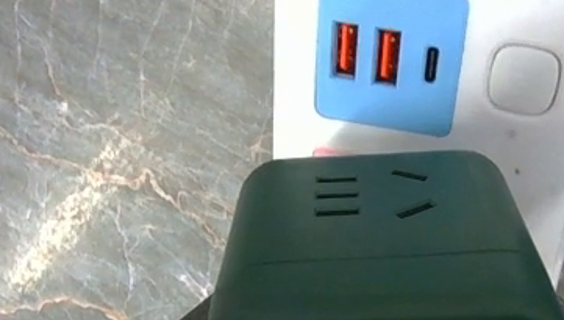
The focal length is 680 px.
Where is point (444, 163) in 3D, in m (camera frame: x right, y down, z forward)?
(0.032, 0.001, 0.131)

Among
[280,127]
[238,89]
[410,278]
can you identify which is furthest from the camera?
[238,89]

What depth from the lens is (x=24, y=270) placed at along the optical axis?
0.903 feet

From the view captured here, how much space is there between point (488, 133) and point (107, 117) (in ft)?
0.42

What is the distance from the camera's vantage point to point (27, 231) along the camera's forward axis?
265mm

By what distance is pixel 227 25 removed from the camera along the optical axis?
0.660ft

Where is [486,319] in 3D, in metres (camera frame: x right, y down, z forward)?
(0.030, 0.023, 0.094)

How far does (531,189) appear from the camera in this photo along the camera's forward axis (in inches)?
6.01

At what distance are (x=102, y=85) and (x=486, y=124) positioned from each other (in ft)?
0.42

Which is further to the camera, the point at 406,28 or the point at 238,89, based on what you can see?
the point at 238,89

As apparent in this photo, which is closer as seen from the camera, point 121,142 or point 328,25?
point 328,25

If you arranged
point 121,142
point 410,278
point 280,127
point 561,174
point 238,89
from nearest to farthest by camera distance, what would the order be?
point 410,278, point 561,174, point 280,127, point 238,89, point 121,142

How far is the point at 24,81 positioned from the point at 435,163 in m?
0.16

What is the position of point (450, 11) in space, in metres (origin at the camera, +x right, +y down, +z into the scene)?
(0.037, -0.032, 0.145)

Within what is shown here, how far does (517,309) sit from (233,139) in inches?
5.26

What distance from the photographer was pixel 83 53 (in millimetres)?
224

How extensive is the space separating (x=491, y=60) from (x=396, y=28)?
0.02 metres

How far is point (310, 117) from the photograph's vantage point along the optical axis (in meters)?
0.17

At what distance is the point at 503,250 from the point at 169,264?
6.34 inches

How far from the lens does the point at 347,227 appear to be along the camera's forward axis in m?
0.12

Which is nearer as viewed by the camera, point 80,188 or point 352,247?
point 352,247

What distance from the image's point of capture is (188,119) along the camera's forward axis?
0.22m

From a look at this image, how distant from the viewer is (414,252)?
0.11 meters
